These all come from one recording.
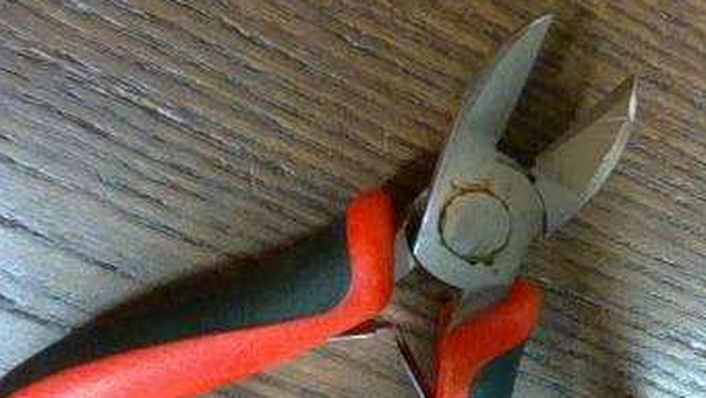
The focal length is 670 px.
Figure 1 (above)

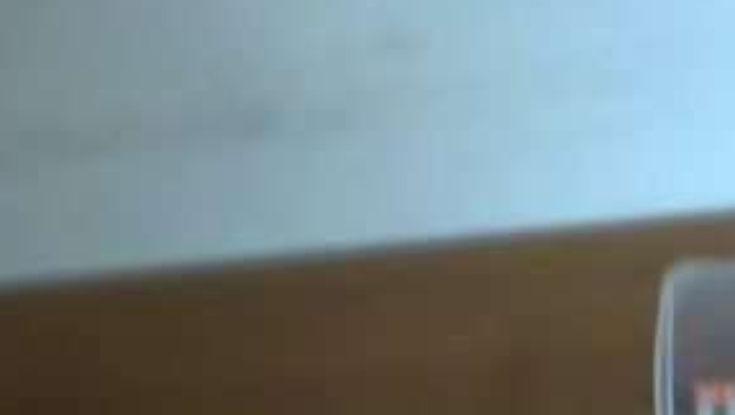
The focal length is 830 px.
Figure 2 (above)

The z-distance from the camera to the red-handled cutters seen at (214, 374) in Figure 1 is 3 inches.
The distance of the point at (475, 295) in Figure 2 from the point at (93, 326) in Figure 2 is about 12 inches.
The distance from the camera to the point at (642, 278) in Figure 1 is 3 inches.
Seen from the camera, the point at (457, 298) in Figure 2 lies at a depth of 25 inches.
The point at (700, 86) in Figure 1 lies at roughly 3 inches from the camera.
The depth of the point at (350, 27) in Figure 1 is 3 inches.
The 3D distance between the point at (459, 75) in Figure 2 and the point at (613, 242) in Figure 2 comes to 7 inches.
